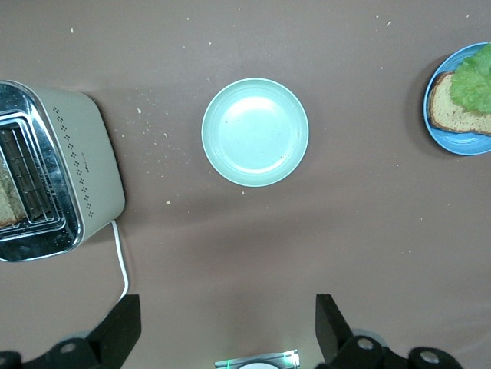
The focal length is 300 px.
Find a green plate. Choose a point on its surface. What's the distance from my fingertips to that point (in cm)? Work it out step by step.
Where the fingertips would meet: at (229, 300), depth ≈ 16.4 cm
Green plate: at (255, 131), depth ≈ 56.7 cm
Ahead = object depth - fingertip depth = 56.7 - 16.4 = 40.3 cm
Right of the fingertips ≈ 2.4 cm
Down from the fingertips ≈ -16.8 cm
Straight-line distance = sqrt(ahead^2 + right^2 + down^2) = sqrt(40.3^2 + 2.4^2 + (-16.8)^2) = 43.7 cm
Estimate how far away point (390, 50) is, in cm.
54.2
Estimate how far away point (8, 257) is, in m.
0.431
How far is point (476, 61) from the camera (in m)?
0.513
